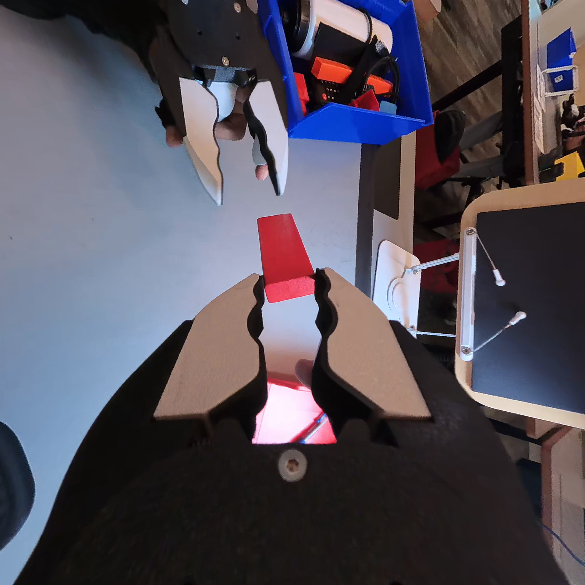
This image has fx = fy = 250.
Q: Report the depth value at the grey table at pixel (95, 253).
A: Judging by eye, the grey table at pixel (95, 253) is 0.254 metres from the camera.
Q: From the camera, how far is the long flat red wooden block at pixel (283, 253)?
A: Seen from the camera, the long flat red wooden block at pixel (283, 253) lies at a depth of 0.157 metres.
Q: Estimate the distance between the camera and the spot at (565, 68).
A: In this image, the depth of the spot at (565, 68) is roughly 1.362 metres.
Q: Any idea how far the long flat red wooden block at pixel (283, 253) is from the grey table at pixel (95, 253)?
A: Going straight from the long flat red wooden block at pixel (283, 253) to the grey table at pixel (95, 253) covers 0.221 metres.
